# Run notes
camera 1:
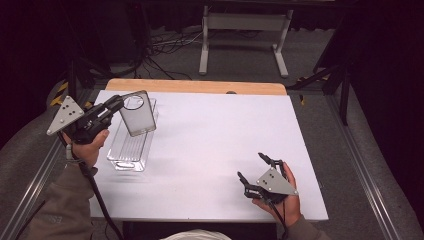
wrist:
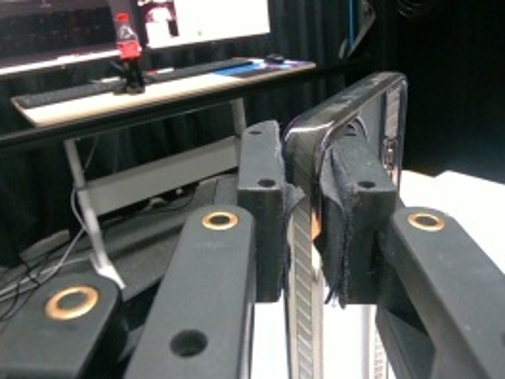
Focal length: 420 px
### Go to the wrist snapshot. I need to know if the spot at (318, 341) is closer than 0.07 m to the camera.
No.

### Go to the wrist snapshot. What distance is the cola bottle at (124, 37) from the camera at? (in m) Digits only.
1.3

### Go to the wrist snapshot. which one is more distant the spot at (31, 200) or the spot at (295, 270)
spot at (31, 200)

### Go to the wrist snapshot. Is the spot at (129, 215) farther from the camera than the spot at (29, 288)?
Yes.

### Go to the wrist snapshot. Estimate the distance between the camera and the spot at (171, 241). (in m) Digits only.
1.9

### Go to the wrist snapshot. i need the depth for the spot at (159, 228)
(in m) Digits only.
2.1

